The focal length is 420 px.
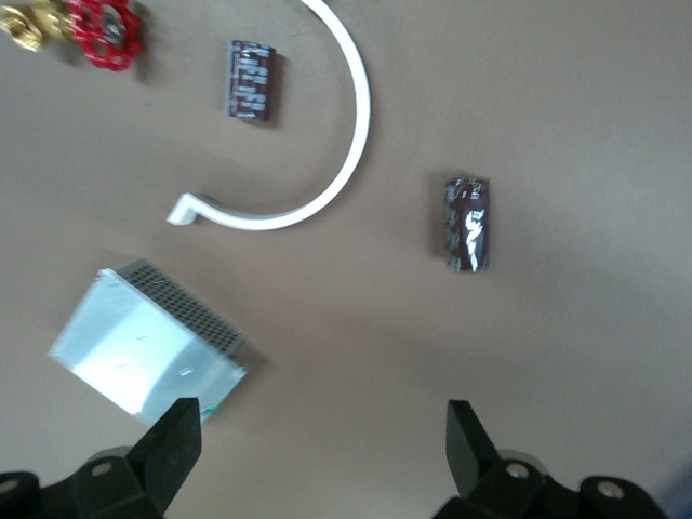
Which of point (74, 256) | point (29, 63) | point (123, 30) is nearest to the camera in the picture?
point (123, 30)

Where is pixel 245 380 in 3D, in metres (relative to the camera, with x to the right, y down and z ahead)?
(-0.091, 0.102, 0.366)

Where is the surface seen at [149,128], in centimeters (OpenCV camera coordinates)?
(-14.7, -10.0, 30.6)

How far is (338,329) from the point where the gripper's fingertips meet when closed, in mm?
178

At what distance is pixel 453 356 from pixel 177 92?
0.949ft

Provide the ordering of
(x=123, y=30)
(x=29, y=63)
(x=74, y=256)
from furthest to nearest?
(x=74, y=256) → (x=29, y=63) → (x=123, y=30)

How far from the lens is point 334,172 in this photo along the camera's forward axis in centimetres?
30.4

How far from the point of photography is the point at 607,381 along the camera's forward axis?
1.095 feet

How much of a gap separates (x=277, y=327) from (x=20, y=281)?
0.228m

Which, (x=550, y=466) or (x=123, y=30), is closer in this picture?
(x=123, y=30)

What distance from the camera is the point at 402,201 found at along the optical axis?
306 mm

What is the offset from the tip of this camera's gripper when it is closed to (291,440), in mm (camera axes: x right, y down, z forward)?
(-43, 99, 218)

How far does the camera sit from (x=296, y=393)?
1.199 ft

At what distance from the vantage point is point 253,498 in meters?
0.409

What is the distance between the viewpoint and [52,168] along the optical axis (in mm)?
323

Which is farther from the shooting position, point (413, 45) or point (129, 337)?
point (129, 337)

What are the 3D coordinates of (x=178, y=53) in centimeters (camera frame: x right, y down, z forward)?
(-11.8, -14.6, 28.9)

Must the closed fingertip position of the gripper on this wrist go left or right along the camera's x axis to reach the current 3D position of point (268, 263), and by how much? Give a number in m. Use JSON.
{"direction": "left", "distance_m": 0.053}

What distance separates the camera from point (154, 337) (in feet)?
1.041

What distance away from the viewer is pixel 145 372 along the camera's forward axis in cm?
32.8

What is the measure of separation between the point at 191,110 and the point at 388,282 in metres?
0.192

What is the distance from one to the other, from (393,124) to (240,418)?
11.22 inches

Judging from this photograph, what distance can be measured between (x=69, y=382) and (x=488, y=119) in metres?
0.423

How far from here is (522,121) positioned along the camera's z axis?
28.1 centimetres

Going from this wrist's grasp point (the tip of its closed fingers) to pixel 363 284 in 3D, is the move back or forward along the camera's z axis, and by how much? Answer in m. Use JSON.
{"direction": "forward", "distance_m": 0.164}

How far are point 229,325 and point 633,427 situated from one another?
34.6cm
